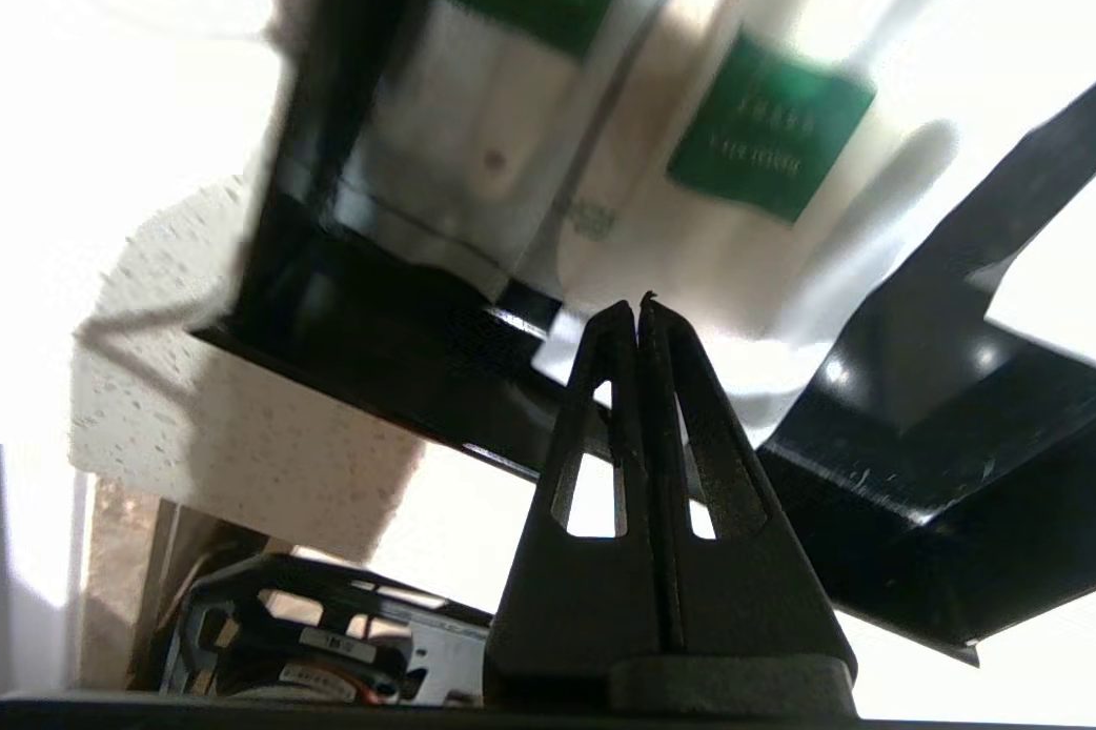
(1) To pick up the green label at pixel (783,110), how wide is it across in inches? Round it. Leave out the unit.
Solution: 1
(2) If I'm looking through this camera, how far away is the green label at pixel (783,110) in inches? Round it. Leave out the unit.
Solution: 5
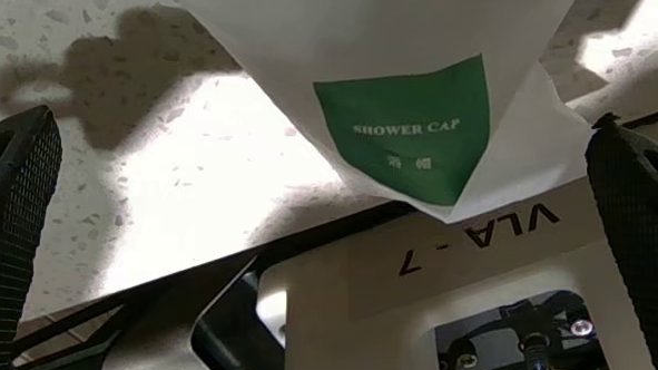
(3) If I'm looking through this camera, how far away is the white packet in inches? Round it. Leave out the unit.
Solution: 5
